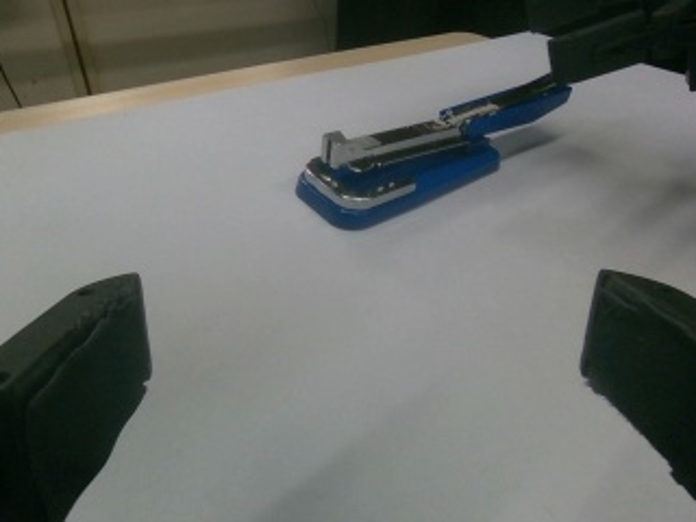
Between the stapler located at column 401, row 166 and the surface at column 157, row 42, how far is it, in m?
1.358 m.
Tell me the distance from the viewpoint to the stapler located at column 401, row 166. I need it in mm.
272 mm.
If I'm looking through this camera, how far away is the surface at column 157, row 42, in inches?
53.0 in.
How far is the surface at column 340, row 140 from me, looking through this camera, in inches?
9.7 in.
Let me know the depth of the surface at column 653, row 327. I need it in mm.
79 mm.
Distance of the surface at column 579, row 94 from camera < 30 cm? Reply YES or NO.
NO.
